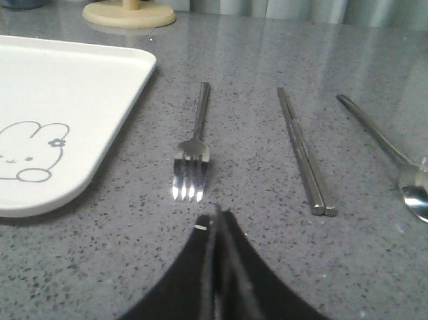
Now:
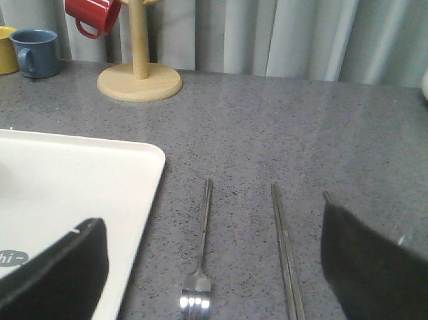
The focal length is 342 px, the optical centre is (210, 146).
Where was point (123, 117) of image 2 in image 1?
[110, 37]
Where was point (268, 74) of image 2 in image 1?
[267, 16]
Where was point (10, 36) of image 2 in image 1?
out of view
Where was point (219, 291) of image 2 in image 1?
[221, 165]
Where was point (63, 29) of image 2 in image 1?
out of view
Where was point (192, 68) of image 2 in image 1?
[187, 9]
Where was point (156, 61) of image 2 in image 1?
[148, 0]
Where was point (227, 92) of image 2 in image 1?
[225, 26]
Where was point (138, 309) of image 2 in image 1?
[120, 176]
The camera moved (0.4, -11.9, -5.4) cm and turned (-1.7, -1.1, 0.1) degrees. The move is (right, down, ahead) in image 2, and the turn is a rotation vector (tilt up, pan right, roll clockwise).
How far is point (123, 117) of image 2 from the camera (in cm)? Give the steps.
In image 1: (110, 37)
Lens distortion: small
Without the rotation = (110, 37) rotated by (1.7, 1.1, -0.1) degrees = (116, 27)
Disparity in y = 27 - 117 = -90 px
Pixels from centre = 27 - 146 = -119 px
Depth = (focal length * move down - pixels from centre * move ahead) / disparity = (342 * (-11.9) - (-119) * (-5.4)) / (-90) = (-4069.8 - 642.6) / (-90) = -4712.4 / (-90) = 52.4 cm
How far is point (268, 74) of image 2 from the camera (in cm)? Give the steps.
In image 1: (267, 16)
Lens distortion: small
Without the rotation = (267, 16) rotated by (1.7, 1.1, -0.1) degrees = (274, 4)
Disparity in y = 4 - 74 = -70 px
Pixels from centre = 4 - 146 = -142 px
Depth = (focal length * move down - pixels from centre * move ahead) / disparity = (342 * (-11.9) - (-142) * (-5.4)) / (-70) = (-4069.8 - 766.8) / (-70) = -4836.6 / (-70) = 69.1 cm
